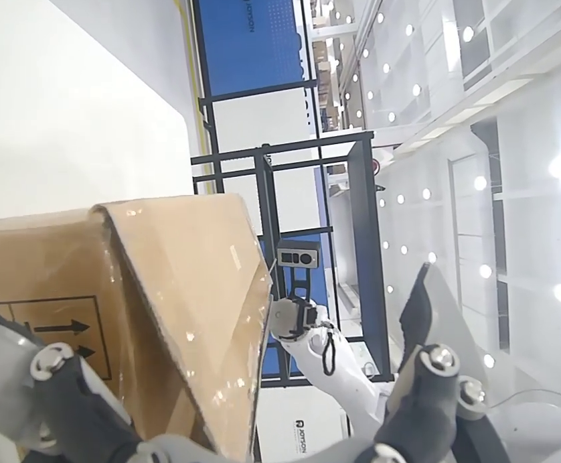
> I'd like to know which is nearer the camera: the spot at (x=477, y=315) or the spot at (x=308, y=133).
The closer one is the spot at (x=308, y=133).
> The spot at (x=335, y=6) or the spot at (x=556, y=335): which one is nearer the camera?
The spot at (x=556, y=335) is closer to the camera.
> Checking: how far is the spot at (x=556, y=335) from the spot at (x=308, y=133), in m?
roughly 4.07 meters
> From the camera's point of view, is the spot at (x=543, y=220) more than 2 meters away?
yep
